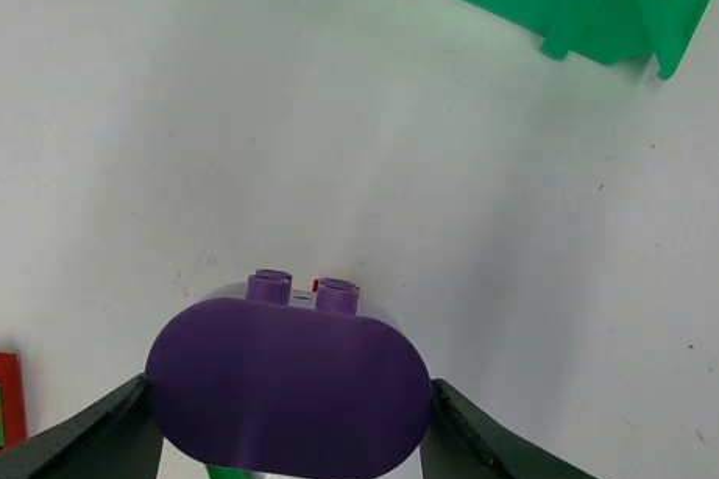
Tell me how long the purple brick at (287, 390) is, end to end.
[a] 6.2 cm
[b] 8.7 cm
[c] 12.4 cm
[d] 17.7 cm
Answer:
[a]
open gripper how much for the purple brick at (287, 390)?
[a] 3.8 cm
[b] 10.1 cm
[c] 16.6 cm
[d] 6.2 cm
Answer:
[a]
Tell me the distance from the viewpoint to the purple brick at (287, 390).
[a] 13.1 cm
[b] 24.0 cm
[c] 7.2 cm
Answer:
[a]
